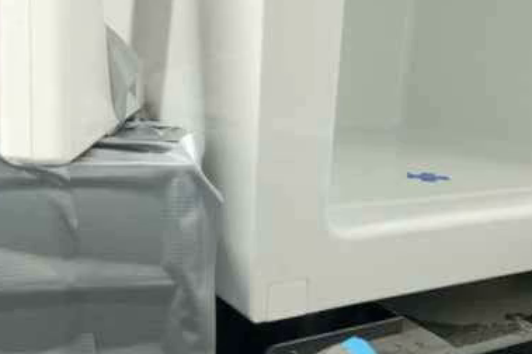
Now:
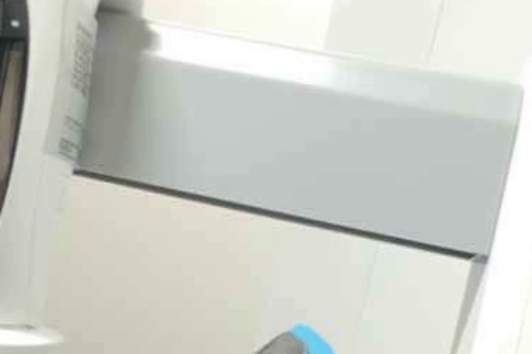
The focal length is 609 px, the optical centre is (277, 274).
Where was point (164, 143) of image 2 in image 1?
out of view
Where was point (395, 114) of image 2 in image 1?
out of view
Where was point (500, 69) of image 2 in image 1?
out of view
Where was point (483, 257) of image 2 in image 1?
out of view
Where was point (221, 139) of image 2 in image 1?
out of view
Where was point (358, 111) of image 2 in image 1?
out of view
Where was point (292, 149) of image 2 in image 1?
out of view
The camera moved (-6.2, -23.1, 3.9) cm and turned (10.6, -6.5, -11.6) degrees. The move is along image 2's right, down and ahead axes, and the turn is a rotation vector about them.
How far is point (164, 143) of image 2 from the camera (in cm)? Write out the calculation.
In image 1: out of view, so can't triangulate
Depth by eye ≈ 18.5 cm
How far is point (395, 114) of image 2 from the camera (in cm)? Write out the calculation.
In image 1: out of view, so can't triangulate
Depth by eye ≈ 17.5 cm
